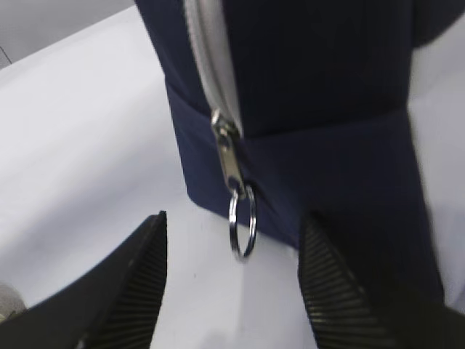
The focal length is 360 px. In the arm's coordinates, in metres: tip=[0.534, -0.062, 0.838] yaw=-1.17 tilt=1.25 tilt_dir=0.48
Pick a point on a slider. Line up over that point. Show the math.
Slider: at (229, 157)
Going straight down, the gripper lands at: (260, 318)
Offset right in the picture ≈ 0.003 m
Offset up in the picture ≈ 0.023 m
Picture right, in the arm's axes = (cos(yaw), sin(yaw)) = (cos(-1.17), sin(-1.17)) = (0.390, -0.921)
Picture up, in the arm's axes = (-sin(yaw), cos(yaw)) = (0.921, 0.390)
Move = offset right × picture right + offset up × picture up = 0.003 × (0.390, -0.921) + 0.023 × (0.921, 0.390) = (0.022, 0.006) m
New position = tip + move = (0.534, -0.062) + (0.022, 0.006) = (0.556, -0.056) m
Length of the move = √(0.022² + 0.006²) = 0.023 m
Lined up to begin with (within 0.02 m)? 0.023 ≥ 0.02, so no
